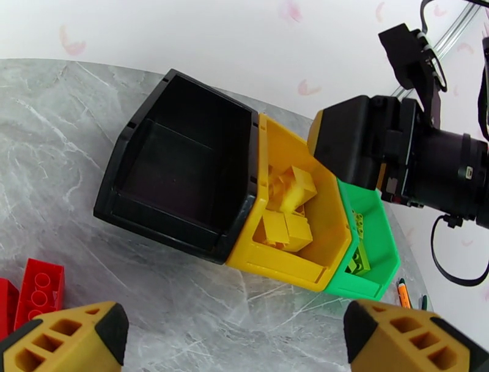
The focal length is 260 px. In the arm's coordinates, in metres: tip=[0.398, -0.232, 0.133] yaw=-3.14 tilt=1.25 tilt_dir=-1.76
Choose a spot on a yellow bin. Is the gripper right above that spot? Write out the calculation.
Yellow bin: at (278, 260)
Going straight down, the gripper lands at: (160, 343)
Error right in the image ≈ 0.090 m
Error up in the image ≈ 0.083 m
Image right, in the arm's axes = (cos(yaw), sin(yaw)) = (cos(-3.14), sin(-3.14)) = (-1.000, -0.002)
Image up, in the arm's axes = (-sin(yaw), cos(yaw)) = (0.002, -1.000)
Move = error right × image right + error up × image up = 0.090 × (-1.000, -0.002) + 0.083 × (0.002, -1.000) = (-0.090, -0.083) m
New position = tip + move = (0.398, -0.232) + (-0.090, -0.083) = (0.308, -0.315) m
Distance to move = √((-0.090)² + (-0.083)²) = 0.122 m
Lined up (within 0.02 m)? 0.122 ≥ 0.02, so no
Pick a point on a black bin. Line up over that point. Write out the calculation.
Black bin: at (177, 178)
Going straight down, the gripper lands at: (160, 343)
Error right in the image ≈ -0.008 m (measured parallel to the ground, though from here the point appears right of the landing spot)
Error up in the image ≈ 0.175 m
Image right, in the arm's axes = (cos(yaw), sin(yaw)) = (cos(-3.14), sin(-3.14)) = (-1.000, -0.002)
Image up, in the arm's axes = (-sin(yaw), cos(yaw)) = (0.002, -1.000)
Move = error right × image right + error up × image up = -0.008 × (-1.000, -0.002) + 0.175 × (0.002, -1.000) = (0.008, -0.175) m
New position = tip + move = (0.398, -0.232) + (0.008, -0.175) = (0.406, -0.407) m
Distance to move = √(0.008² + (-0.175)²) = 0.175 m
Lined up to begin with (within 0.02 m)? 0.175 ≥ 0.02, so no
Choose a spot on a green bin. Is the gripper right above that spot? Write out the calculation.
Green bin: at (382, 245)
Going straight down, the gripper lands at: (160, 343)
Error right in the image ≈ 0.278 m
Error up in the image ≈ 0.132 m
Image right, in the arm's axes = (cos(yaw), sin(yaw)) = (cos(-3.14), sin(-3.14)) = (-1.000, -0.002)
Image up, in the arm's axes = (-sin(yaw), cos(yaw)) = (0.002, -1.000)
Move = error right × image right + error up × image up = 0.278 × (-1.000, -0.002) + 0.132 × (0.002, -1.000) = (-0.278, -0.133) m
New position = tip + move = (0.398, -0.232) + (-0.278, -0.133) = (0.120, -0.365) m
Distance to move = √((-0.278)² + (-0.133)²) = 0.308 m
Lined up (within 0.02 m)? 0.308 ≥ 0.02, so no
